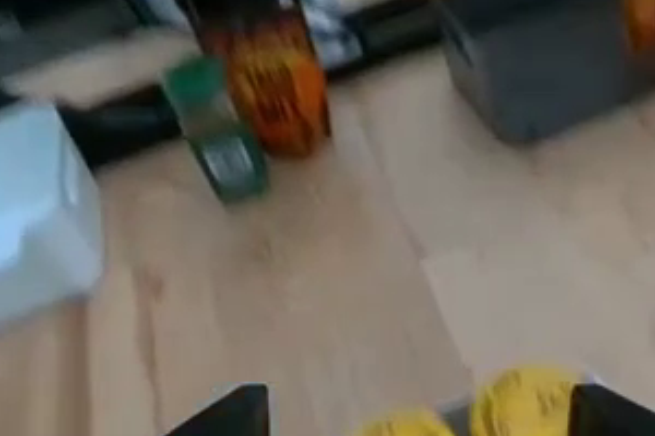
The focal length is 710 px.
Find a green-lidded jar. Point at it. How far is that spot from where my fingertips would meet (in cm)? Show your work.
Where the fingertips would meet: at (422, 411), depth: about 10.9 cm
Green-lidded jar: at (221, 140), depth: about 49.2 cm
Ahead = object depth - fingertip depth = 49.2 - 10.9 = 38.3 cm
Right of the fingertips: about -10.3 cm
Down from the fingertips: about -12.3 cm
Total distance = sqrt(ahead^2 + right^2 + down^2) = sqrt(38.3^2 + (-10.3)^2 + (-12.3)^2) = 41.5 cm
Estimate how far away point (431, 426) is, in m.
0.278
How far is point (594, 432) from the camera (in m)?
0.095
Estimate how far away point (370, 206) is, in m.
0.507
